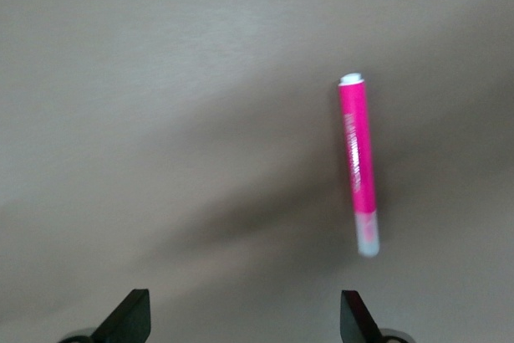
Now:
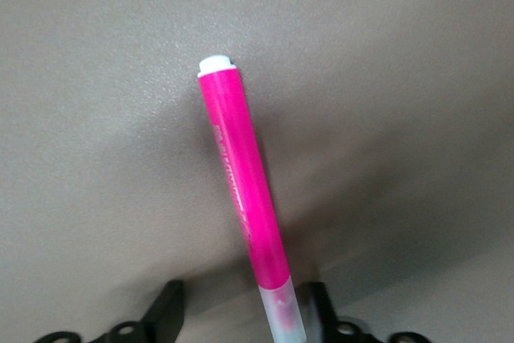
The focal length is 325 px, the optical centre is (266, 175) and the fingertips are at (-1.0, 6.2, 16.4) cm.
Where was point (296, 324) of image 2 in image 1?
[374, 237]
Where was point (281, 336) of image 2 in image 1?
[364, 244]
